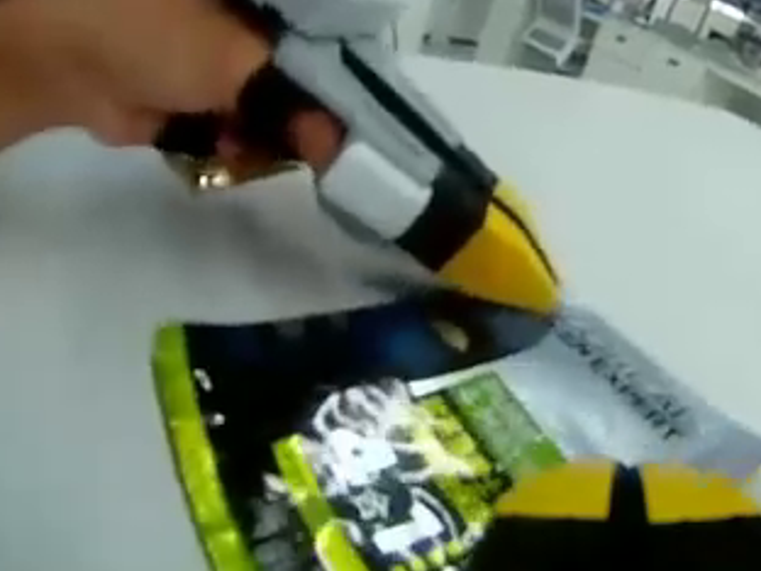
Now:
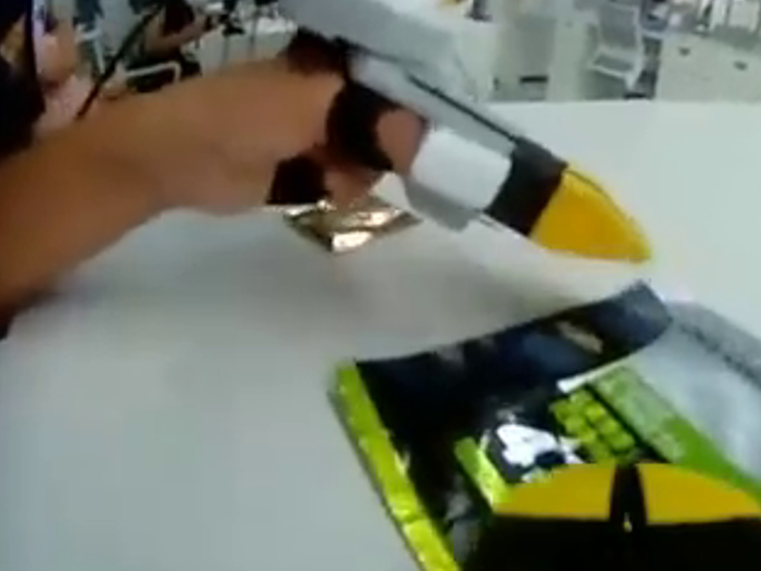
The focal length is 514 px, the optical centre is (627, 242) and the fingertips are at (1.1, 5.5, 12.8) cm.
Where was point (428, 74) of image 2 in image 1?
[366, 47]
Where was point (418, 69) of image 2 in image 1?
[357, 41]
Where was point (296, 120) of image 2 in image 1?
[209, 77]
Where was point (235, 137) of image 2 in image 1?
[142, 71]
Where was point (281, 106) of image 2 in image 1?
[197, 54]
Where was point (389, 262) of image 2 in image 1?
[254, 210]
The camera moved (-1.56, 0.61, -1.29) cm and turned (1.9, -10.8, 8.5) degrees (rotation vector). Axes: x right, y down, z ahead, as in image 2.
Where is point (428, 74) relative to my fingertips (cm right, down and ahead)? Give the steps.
In image 1: (366, 47)
Lens distortion: too large to triangulate
Estimated depth ≈ 16.8 cm
Right of the camera ≈ -7.2 cm
Down from the camera ≈ -6.1 cm
From the fingertips = (right, down, depth) - fingertips = (-7.2, -6.1, 16.8) - (1.1, 5.5, 12.8) = (-8.3, -11.6, 4.0) cm
Between the fingers? no
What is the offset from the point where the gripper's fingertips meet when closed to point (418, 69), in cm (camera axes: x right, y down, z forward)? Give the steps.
In image 1: (357, 41)
Lens distortion: too large to triangulate
Estimated depth ≈ 16.4 cm
Right of the camera ≈ -7.4 cm
Down from the camera ≈ -6.1 cm
From the fingertips = (right, down, depth) - fingertips = (-7.4, -6.1, 16.4) - (1.1, 5.5, 12.8) = (-8.5, -11.6, 3.6) cm
Between the fingers? no
